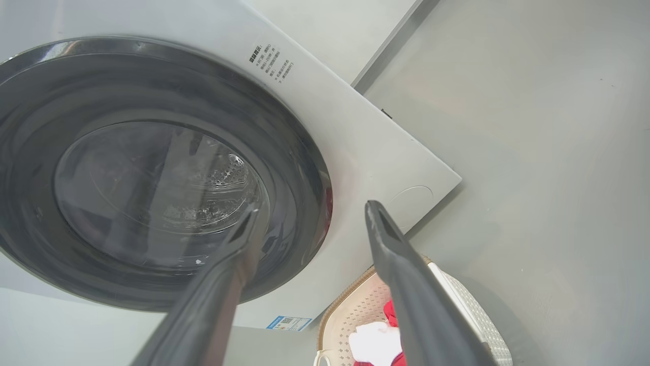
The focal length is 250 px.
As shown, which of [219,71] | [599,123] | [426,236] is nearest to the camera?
[219,71]

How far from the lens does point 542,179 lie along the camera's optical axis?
0.428 meters

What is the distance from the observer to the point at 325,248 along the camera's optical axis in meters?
0.528

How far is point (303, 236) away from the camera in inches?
17.72

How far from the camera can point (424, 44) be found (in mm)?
849

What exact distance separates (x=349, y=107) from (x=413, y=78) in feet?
1.964

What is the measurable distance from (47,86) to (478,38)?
889 millimetres

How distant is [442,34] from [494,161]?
545 millimetres

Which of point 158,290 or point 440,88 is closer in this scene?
point 158,290

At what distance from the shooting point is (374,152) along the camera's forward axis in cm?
42.5

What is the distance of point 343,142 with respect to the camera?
0.398 meters

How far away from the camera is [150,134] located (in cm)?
33.3

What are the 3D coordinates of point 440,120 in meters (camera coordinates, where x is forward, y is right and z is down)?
(0.667, 0.310, -0.222)

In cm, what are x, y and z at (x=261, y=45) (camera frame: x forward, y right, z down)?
(29.7, -7.6, -18.9)

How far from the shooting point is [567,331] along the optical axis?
33.2cm

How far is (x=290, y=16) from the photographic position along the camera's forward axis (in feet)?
2.545

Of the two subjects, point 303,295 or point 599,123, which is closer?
point 599,123

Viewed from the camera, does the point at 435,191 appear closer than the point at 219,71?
No

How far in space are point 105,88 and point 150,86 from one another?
46 millimetres

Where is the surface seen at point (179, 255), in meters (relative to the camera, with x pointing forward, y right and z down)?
(0.484, -0.285, 0.102)

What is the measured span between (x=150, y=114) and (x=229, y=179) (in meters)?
0.151

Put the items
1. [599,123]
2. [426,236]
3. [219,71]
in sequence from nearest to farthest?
[219,71]
[599,123]
[426,236]

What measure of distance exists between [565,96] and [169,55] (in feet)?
2.096
